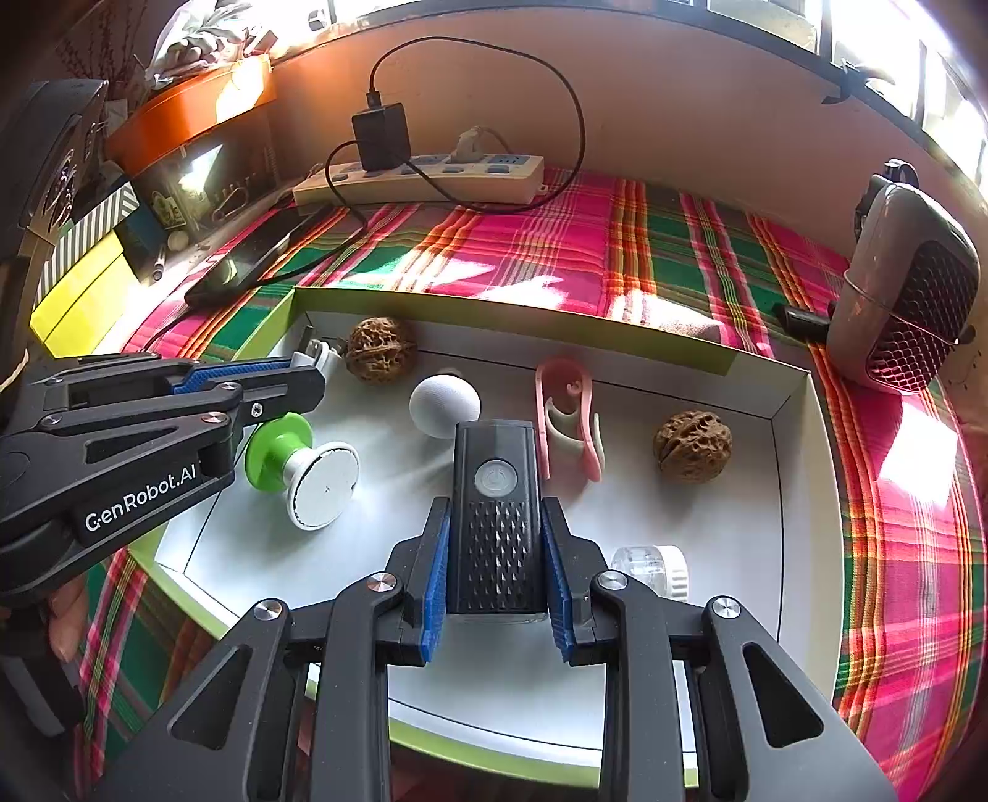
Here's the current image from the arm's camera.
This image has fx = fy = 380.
If the green-and-white knob tows the pink clip behind it, which way is the pair heading in the image, left or right?
left

If a person looks straight into the lens, is the round power button seen at (494, 481) on their right side relative to the green-and-white knob?
no

